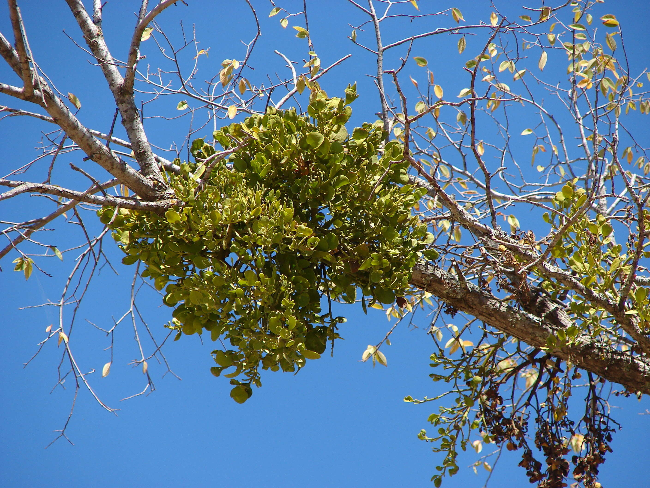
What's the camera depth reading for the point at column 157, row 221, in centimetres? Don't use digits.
One hundred two centimetres.

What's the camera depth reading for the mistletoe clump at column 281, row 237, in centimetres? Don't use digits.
Ninety-six centimetres.

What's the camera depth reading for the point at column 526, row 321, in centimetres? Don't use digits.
One hundred twenty-eight centimetres.

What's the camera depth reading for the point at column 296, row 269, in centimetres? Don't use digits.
One hundred four centimetres.

